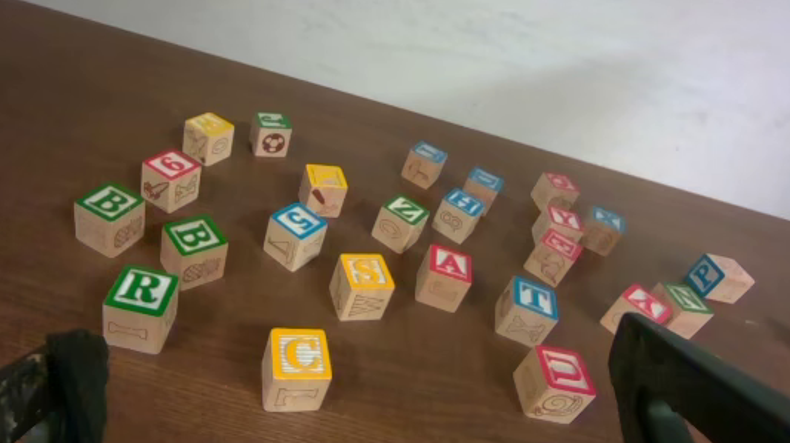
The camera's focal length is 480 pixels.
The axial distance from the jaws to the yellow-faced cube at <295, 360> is 4in.
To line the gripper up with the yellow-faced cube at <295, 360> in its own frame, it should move 1in to the left and 4in down.
